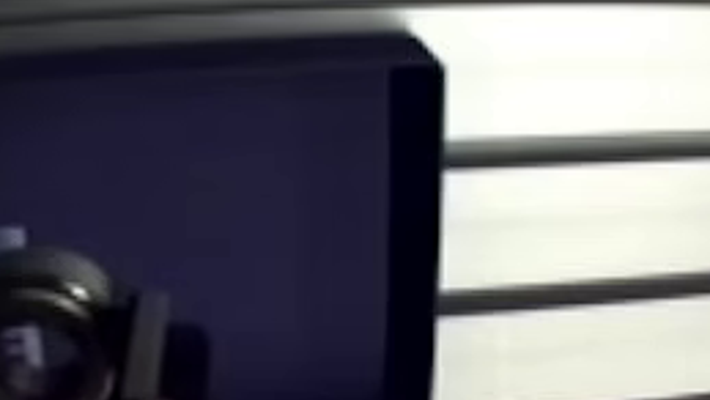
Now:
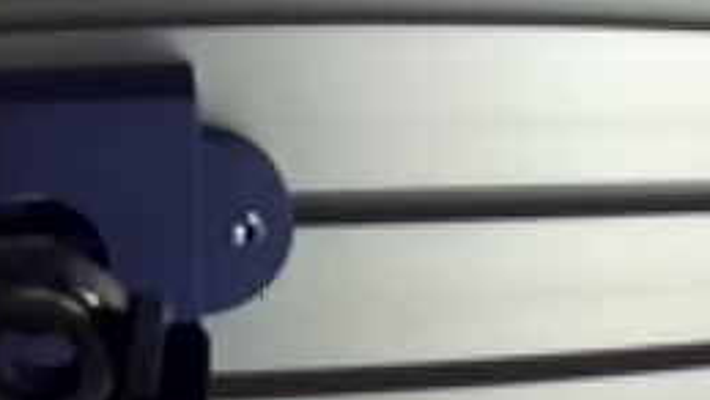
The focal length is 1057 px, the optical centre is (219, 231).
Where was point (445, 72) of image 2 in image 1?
out of view
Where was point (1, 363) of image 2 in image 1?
moved
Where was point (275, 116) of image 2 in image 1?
out of view
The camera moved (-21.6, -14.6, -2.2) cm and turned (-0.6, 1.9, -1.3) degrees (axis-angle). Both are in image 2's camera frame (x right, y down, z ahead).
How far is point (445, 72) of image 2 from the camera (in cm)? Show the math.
In image 1: out of view, so can't triangulate
Depth ≈ 24.1 cm
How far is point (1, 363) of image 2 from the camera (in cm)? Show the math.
In image 1: it moved, so can't triangulate
Depth ≈ 17.6 cm
